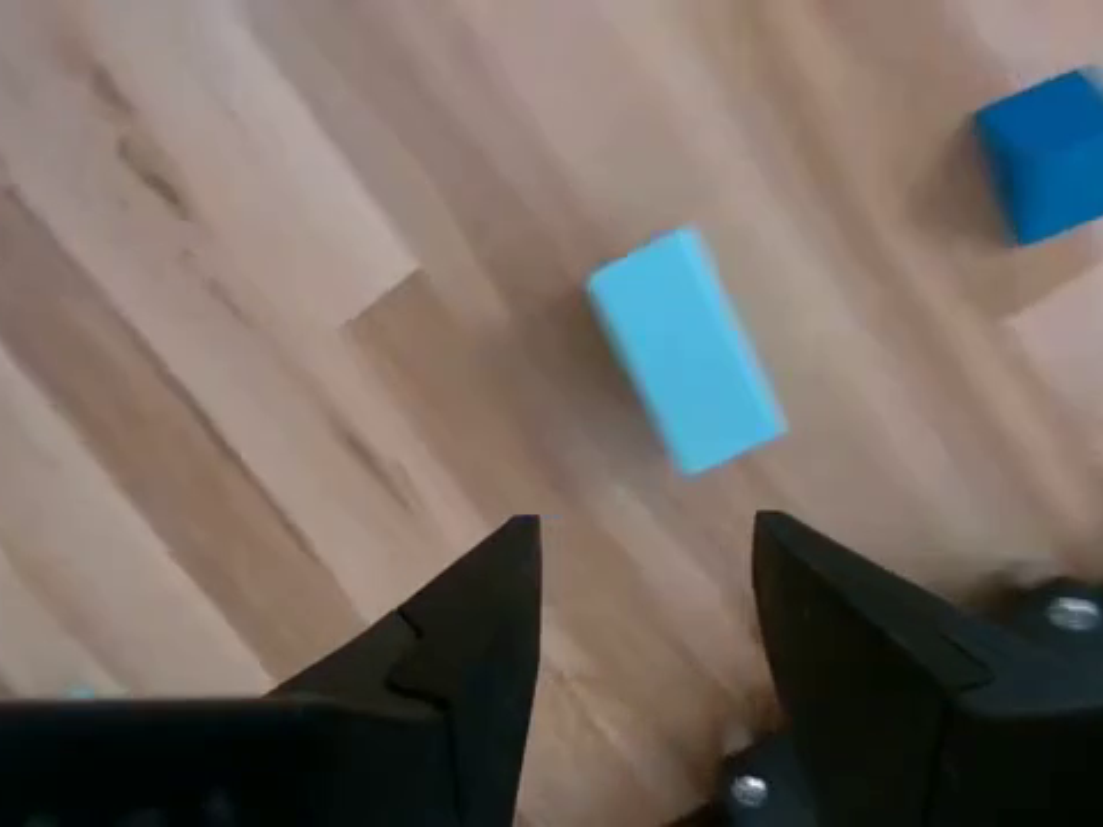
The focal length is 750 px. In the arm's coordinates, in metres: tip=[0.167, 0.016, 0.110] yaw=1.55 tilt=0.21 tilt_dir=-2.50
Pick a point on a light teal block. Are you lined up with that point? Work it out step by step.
Light teal block: at (685, 348)
Where the gripper would land: (672, 419)
Error right in the picture: about 0.003 m
Error up in the picture: about 0.019 m
Picture right, in the arm's axes = (cos(yaw), sin(yaw)) = (cos(1.55), sin(1.55)) = (0.021, 1.000)
Picture up, in the arm's axes = (-sin(yaw), cos(yaw)) = (-1.000, 0.021)
Move = error right * picture right + error up * picture up = 0.003 * (0.021, 1.000) + 0.019 * (-1.000, 0.021) = (-0.019, 0.003) m
Target = tip + move = (0.167, 0.016) + (-0.019, 0.003) = (0.148, 0.019) m
Length of the move = sqrt((-0.019)^2 + 0.003^2) = 0.019 m
Lined up (within 0.02 m)? 0.019 < 0.02, so yes
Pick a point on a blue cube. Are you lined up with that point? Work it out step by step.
Blue cube: at (1060, 152)
Where the gripper would land: (672, 419)
Error right in the picture: about 0.099 m
Error up in the picture: about 0.070 m
Picture right, in the arm's axes = (cos(yaw), sin(yaw)) = (cos(1.55), sin(1.55)) = (0.021, 1.000)
Picture up, in the arm's axes = (-sin(yaw), cos(yaw)) = (-1.000, 0.021)
Move = error right * picture right + error up * picture up = 0.099 * (0.021, 1.000) + 0.070 * (-1.000, 0.021) = (-0.068, 0.100) m
Target = tip + move = (0.167, 0.016) + (-0.068, 0.100) = (0.099, 0.116) m
Length of the move = sqrt((-0.068)^2 + 0.100^2) = 0.121 m
Lined up (within 0.02 m)? 0.121 >= 0.02, so no
